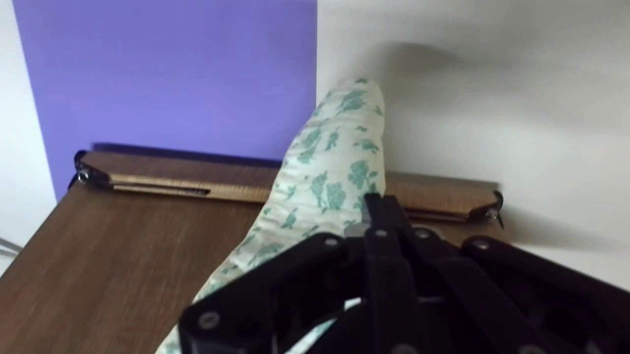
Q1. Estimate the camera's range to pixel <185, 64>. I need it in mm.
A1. 331 mm.

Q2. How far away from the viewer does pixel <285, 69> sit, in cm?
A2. 33.5 cm.

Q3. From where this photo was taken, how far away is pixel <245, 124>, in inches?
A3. 13.8 in.

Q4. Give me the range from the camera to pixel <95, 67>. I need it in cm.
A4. 32.9 cm.

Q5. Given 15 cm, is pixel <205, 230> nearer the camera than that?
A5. No.

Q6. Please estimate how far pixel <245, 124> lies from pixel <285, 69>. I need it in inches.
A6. 2.5 in.

